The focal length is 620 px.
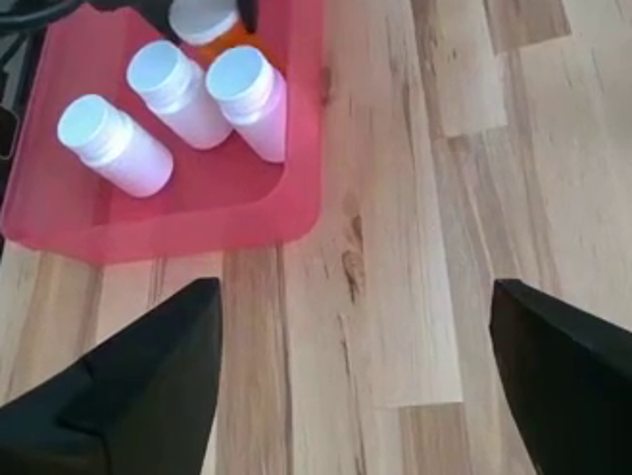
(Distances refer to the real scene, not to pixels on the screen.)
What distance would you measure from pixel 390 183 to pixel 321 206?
0.043 metres

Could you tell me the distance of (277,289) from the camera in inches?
14.13

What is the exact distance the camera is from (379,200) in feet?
1.165

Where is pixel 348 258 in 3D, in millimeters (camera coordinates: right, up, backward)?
(18, -11, -350)

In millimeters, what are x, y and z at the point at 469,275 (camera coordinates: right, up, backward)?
(78, -19, -322)

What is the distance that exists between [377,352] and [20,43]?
0.406 m

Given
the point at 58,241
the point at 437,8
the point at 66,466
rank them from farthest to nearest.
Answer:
the point at 437,8 → the point at 58,241 → the point at 66,466

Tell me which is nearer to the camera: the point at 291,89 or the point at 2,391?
the point at 291,89

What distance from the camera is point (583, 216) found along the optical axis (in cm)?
31.1

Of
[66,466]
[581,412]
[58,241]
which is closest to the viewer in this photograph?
[66,466]

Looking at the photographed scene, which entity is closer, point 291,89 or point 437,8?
point 291,89

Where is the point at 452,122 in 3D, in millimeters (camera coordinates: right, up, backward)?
(78, 67, -356)

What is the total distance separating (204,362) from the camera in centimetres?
9.2

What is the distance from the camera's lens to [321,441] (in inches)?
12.55

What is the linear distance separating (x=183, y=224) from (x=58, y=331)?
0.443 ft

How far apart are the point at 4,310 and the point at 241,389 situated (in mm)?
195

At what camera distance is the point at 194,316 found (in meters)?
0.090

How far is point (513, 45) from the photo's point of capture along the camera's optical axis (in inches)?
14.17

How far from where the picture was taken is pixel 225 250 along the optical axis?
1.249 feet

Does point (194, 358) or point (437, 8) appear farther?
point (437, 8)

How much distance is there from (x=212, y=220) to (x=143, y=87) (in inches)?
3.74

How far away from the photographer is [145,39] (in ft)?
1.584

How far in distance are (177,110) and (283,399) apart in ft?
0.583
